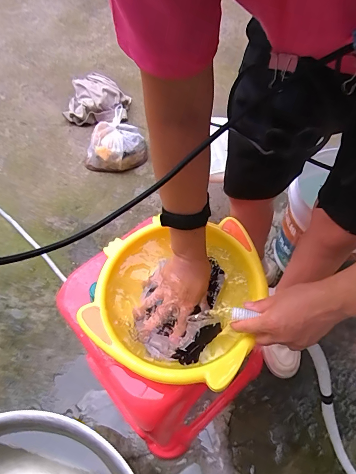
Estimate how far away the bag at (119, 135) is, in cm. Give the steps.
Edges: (119, 104), (119, 172)
Actual span ≈ 29.4 cm
Span in the image = 172 - 104 = 68 px
Focal length ≈ 320 px
Depth = focal length × actual span / span in the image = 320 × 29.4 / 68 = 138.4 cm
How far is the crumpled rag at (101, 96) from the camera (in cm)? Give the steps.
Edges: (69, 100), (131, 100)
Actual span ≈ 30.3 cm
Span in the image = 131 - 69 = 62 px
Depth = focal length × actual span / span in the image = 320 × 30.3 / 62 = 156.4 cm
